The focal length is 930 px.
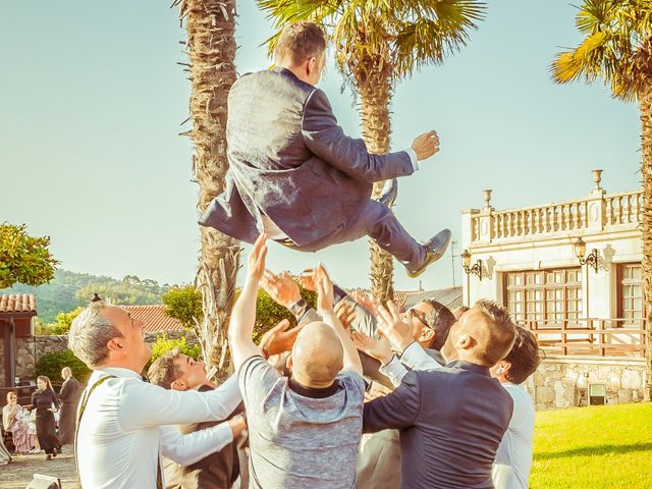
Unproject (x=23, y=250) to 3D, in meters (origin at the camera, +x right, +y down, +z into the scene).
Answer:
(-5.30, 0.10, 16.39)

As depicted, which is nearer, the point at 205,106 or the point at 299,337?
the point at 299,337

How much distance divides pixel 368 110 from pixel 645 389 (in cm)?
944

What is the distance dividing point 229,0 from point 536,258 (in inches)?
963

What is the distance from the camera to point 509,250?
1219 inches

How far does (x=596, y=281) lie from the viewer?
2822cm

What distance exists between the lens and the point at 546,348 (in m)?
26.3

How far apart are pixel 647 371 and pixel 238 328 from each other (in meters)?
16.7

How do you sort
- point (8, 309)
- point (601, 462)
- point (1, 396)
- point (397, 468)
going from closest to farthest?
point (397, 468), point (601, 462), point (1, 396), point (8, 309)

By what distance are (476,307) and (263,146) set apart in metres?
1.10

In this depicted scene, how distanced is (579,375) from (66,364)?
15.4 m

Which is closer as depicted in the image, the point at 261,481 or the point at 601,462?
the point at 261,481

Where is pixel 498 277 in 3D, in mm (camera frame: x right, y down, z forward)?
(5832, 1118, 31531)

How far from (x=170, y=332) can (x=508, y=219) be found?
12101mm

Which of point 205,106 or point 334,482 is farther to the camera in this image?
point 205,106

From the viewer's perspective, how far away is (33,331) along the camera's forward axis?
36250mm

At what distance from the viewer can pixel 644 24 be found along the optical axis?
58.7ft

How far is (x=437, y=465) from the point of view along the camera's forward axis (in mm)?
3443

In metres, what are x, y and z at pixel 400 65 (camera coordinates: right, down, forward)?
(1.12, -2.67, 13.97)

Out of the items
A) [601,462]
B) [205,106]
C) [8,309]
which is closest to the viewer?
[205,106]

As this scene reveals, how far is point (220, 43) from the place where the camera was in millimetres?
6848

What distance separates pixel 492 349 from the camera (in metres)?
3.56

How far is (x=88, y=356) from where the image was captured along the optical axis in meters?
3.62
